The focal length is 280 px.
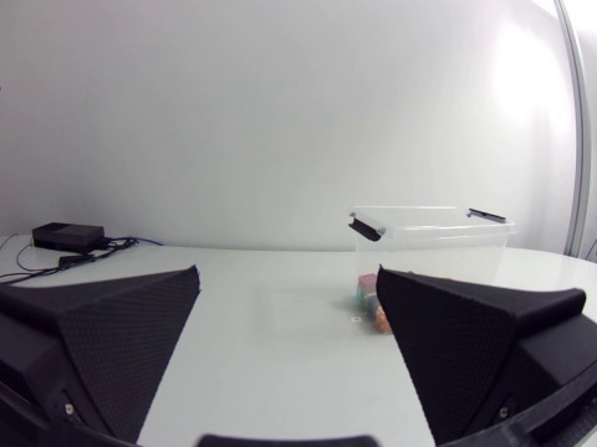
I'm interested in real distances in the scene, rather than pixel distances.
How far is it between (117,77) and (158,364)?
916 mm

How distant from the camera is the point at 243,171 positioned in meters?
0.764

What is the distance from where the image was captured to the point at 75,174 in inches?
28.00

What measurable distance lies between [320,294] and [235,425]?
0.341 meters

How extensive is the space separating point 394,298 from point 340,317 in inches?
15.51

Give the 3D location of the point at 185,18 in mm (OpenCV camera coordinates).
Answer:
(-335, -613, 630)

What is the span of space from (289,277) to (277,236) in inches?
8.32

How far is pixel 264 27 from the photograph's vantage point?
2.179 ft

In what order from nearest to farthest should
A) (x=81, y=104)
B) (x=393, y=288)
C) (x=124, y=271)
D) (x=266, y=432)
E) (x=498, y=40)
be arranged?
(x=393, y=288) → (x=266, y=432) → (x=124, y=271) → (x=81, y=104) → (x=498, y=40)

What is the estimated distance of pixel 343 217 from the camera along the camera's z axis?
0.820m

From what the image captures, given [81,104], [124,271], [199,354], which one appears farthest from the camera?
[81,104]

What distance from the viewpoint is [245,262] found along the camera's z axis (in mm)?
701

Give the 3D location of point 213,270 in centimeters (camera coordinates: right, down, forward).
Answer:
(-20.0, 11.3, 64.1)

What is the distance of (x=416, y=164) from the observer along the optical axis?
799mm

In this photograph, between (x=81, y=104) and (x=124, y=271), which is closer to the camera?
(x=124, y=271)

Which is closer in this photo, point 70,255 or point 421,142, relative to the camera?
point 70,255

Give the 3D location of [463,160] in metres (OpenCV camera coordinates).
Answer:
(0.553, -0.199, 0.811)

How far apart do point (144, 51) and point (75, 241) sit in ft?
1.974

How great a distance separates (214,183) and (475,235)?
2.153 feet

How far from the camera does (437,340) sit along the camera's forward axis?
7.1 cm

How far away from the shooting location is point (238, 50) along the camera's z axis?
26.60 inches

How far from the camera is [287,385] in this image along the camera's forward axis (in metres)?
0.301
